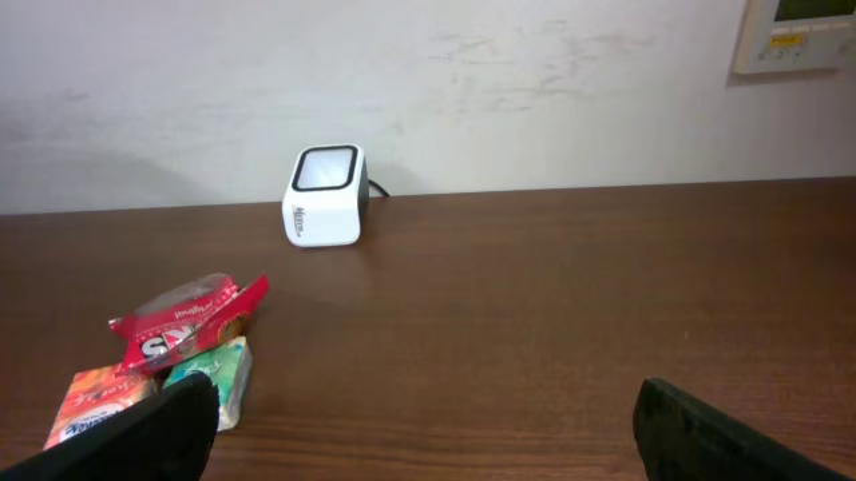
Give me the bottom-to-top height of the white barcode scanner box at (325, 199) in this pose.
8.7 cm
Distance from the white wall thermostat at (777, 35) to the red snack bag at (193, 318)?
66.1 cm
